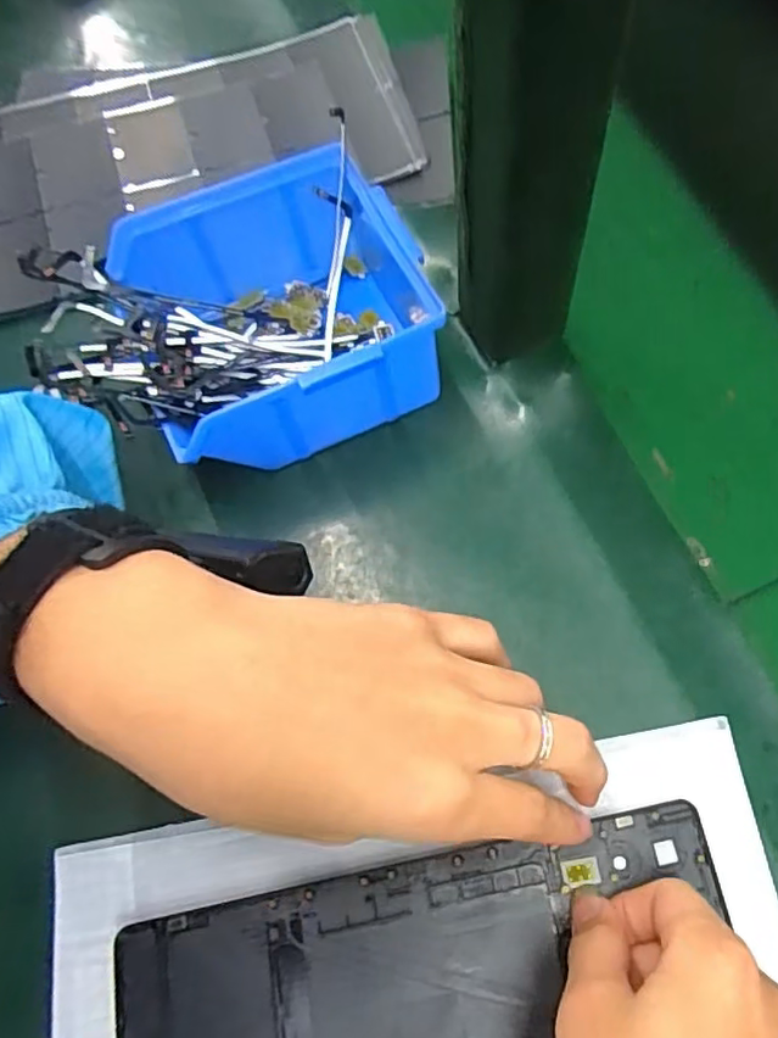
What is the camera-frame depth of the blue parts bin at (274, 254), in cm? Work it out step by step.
Edges: (167, 425), (443, 326)
True size across the line of sight ~ 14.5 cm
Size in pixels = sqrt((443 - 167)**2 + (425 - 326)**2) = 293 px
Focal length ~ 710 px
Depth = focal length * true size / size in pixels = 710 * 14.5 / 293 = 35.1 cm
